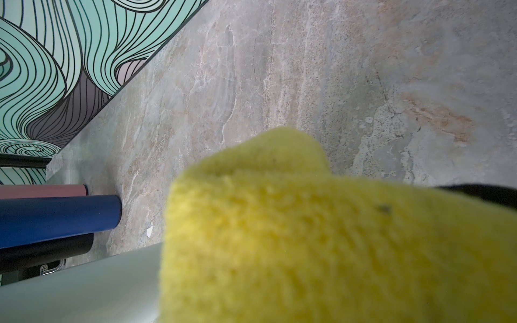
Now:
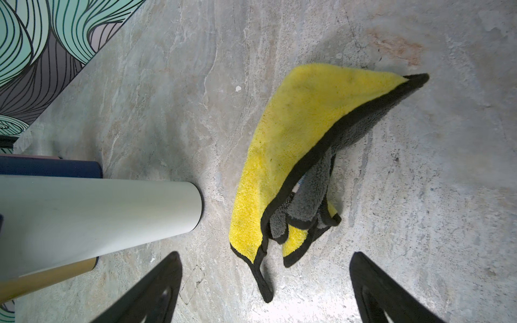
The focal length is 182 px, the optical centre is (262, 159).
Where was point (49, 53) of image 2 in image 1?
[81, 88]
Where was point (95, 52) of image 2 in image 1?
[121, 86]
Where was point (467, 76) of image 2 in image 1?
out of view
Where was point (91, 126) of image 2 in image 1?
[113, 159]
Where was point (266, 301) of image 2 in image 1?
out of view
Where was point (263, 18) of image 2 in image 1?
[284, 71]
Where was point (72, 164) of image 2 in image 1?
[94, 200]
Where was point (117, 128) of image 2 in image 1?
[137, 165]
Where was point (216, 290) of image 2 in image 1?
out of view
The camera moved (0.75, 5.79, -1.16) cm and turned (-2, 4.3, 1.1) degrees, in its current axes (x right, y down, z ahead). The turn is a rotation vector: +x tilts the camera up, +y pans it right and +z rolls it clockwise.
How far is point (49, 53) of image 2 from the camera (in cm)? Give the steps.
Same point in image 1: (81, 88)
Lens distortion: small, but non-square pixels can throw off triangulation
Depth by eye: about 42.7 cm
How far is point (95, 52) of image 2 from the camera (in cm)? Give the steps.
Same point in image 1: (121, 86)
Lens distortion: small, but non-square pixels can throw off triangulation
Depth by eye: about 40.8 cm
